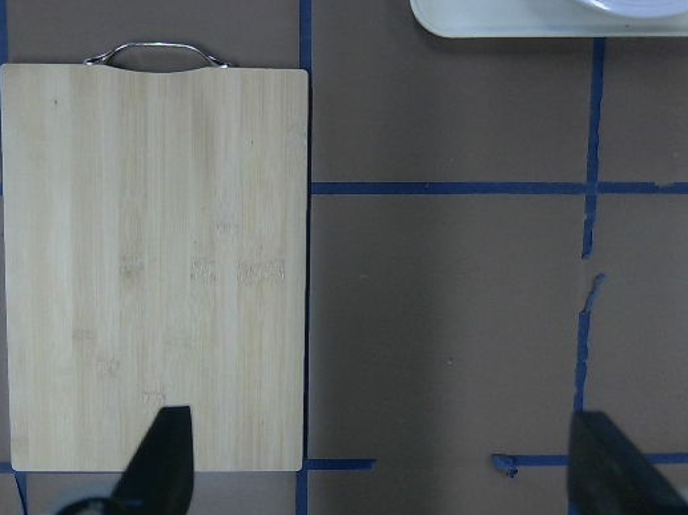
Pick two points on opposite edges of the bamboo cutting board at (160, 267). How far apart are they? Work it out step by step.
True span: about 24.6 cm
Edges: (5, 267), (304, 267)
Span in the image = 304 - 5 = 299 px
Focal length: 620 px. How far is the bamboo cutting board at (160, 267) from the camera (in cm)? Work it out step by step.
Distance from the camera = focal length * true span / span in the image = 620 * 24.6 / 299 = 51.0 cm
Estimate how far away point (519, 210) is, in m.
0.52
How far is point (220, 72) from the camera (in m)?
0.50
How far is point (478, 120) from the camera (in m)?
0.51
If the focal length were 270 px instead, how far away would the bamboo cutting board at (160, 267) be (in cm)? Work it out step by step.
Distance from the camera = focal length * true span / span in the image = 270 * 24.6 / 299 = 22.2 cm
